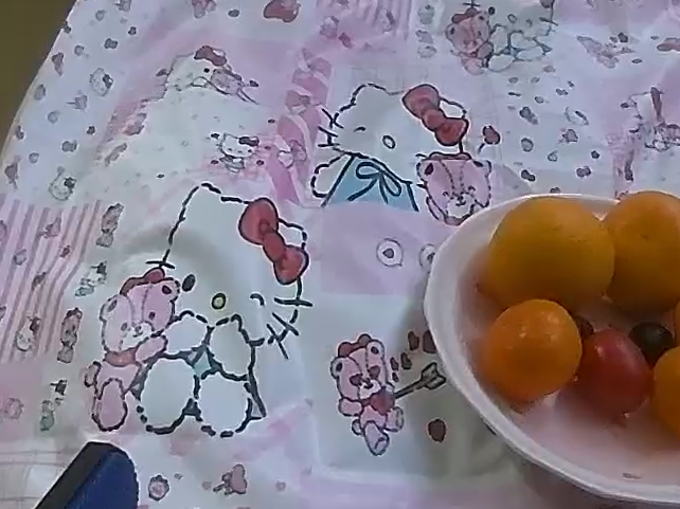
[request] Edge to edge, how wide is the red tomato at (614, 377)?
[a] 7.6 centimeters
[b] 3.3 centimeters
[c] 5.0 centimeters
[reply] b
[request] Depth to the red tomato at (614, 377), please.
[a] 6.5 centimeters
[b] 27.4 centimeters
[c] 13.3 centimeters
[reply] b
